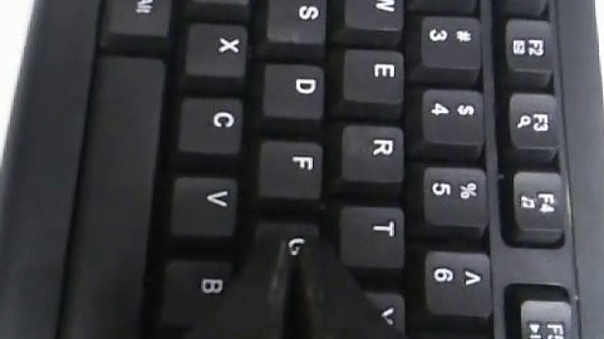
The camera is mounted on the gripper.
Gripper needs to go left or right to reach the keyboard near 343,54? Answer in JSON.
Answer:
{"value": "right"}
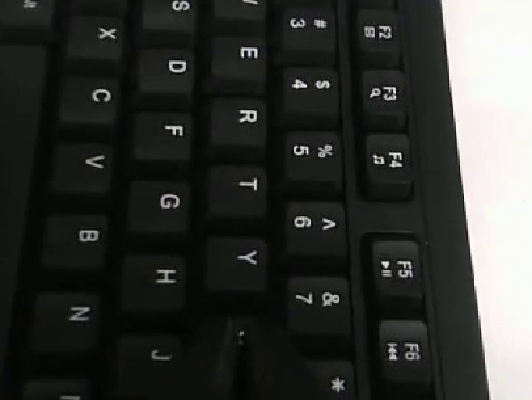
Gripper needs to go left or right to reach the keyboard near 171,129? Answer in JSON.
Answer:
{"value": "left"}
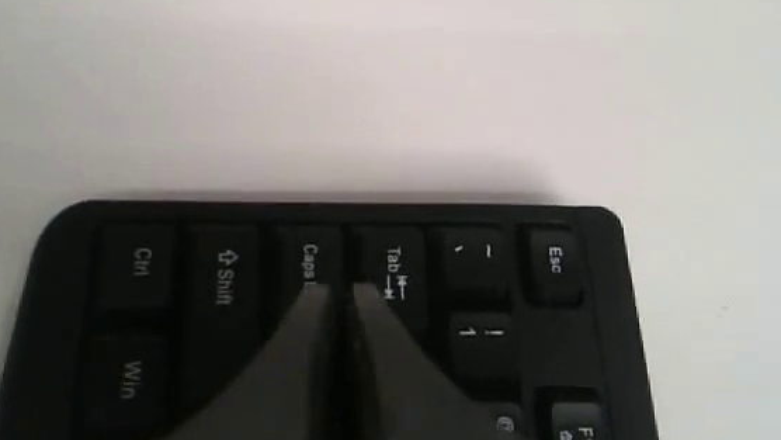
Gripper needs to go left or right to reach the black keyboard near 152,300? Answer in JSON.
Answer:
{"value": "left"}
